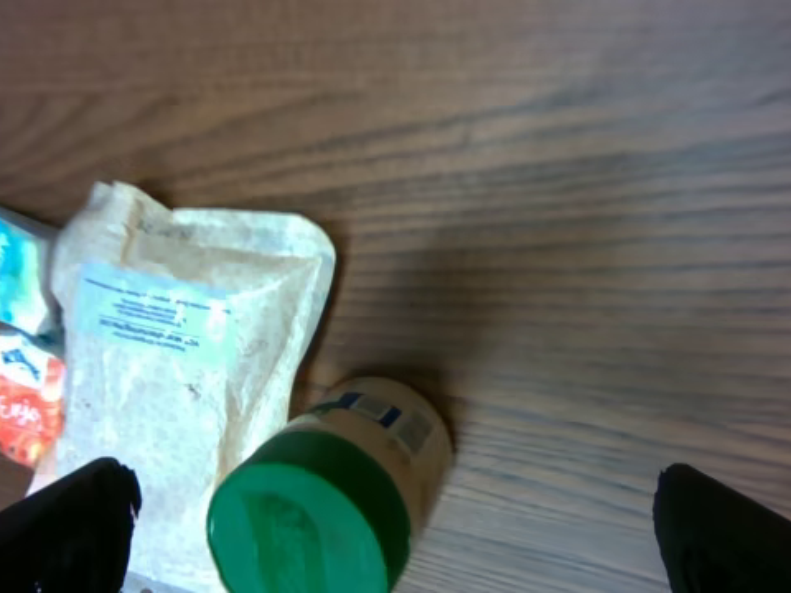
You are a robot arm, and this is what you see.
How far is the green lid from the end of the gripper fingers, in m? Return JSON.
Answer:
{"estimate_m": 0.082}
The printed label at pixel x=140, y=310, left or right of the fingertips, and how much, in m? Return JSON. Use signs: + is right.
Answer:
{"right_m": -0.115}
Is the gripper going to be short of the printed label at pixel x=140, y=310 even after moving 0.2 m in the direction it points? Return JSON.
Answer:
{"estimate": false}
